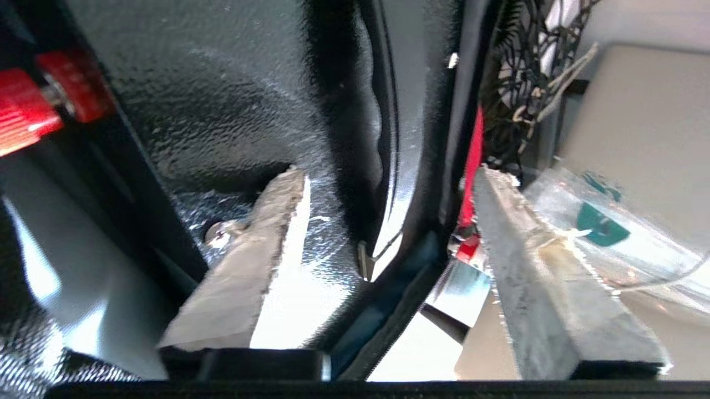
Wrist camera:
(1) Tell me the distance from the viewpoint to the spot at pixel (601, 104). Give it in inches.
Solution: 26.6
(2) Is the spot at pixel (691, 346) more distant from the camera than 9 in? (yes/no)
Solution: yes
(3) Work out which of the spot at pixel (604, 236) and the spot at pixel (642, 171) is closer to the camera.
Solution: spot at pixel (604, 236)
